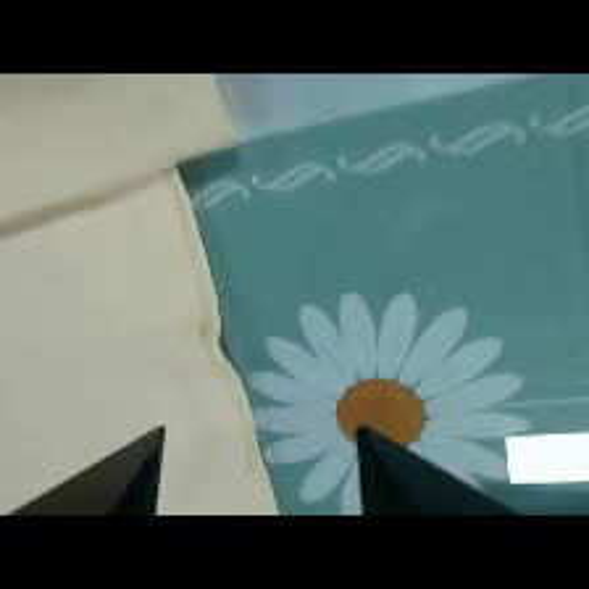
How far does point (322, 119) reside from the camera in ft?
0.77

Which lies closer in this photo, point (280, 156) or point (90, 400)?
point (280, 156)

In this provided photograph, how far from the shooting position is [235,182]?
0.824 feet

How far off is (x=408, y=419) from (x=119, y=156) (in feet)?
0.56

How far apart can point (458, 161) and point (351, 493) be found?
0.16m

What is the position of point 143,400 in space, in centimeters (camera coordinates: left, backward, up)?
(5.5, -29.8, -3.6)

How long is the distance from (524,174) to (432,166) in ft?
0.11

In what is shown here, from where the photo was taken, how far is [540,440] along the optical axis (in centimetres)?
26.3

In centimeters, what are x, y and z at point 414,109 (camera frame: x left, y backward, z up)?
(-6.0, -22.8, 8.3)

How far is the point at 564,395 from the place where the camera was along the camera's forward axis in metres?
0.25

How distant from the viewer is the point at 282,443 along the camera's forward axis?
0.29 m

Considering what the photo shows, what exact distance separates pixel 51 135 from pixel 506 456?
24.5 centimetres

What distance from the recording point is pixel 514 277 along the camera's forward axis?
241 millimetres

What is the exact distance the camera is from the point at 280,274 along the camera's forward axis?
261mm

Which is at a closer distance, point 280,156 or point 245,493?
point 280,156

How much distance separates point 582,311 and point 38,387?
9.99 inches

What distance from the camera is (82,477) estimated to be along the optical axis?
0.493 ft

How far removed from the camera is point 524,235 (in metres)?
0.23

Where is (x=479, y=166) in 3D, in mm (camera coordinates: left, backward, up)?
(-86, -230, 62)

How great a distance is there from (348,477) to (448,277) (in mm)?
108
